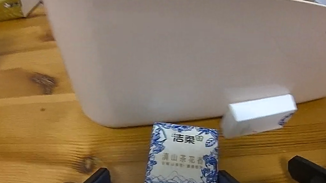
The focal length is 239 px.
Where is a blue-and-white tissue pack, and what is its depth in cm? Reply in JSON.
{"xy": [182, 170], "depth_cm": 13.3}
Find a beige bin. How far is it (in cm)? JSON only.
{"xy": [195, 49], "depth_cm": 11.8}
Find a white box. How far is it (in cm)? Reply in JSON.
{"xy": [258, 115], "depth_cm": 16.1}
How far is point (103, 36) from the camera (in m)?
0.10
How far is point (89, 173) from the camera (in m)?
0.16
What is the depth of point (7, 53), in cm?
24.1
